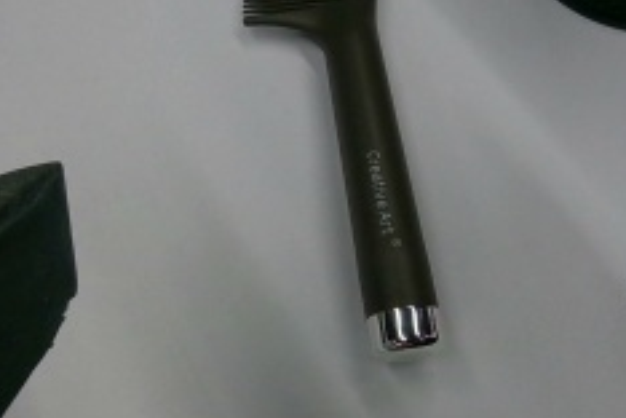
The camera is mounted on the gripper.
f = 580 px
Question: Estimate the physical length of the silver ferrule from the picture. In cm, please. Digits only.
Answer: 1.6

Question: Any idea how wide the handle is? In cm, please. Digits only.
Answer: 1.7

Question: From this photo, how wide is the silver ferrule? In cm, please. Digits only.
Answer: 1.1

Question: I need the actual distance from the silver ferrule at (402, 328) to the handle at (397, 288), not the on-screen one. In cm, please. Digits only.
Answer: 1.0

